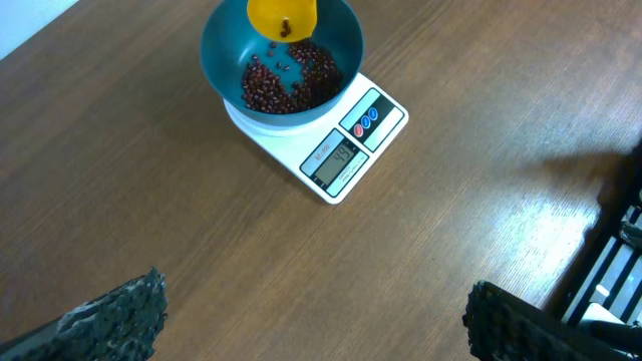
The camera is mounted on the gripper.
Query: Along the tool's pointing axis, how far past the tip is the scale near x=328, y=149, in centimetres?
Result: 29.7 centimetres
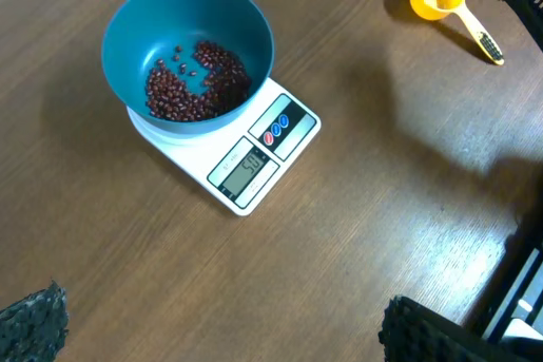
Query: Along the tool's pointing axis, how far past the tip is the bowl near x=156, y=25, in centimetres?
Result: 35.9 centimetres
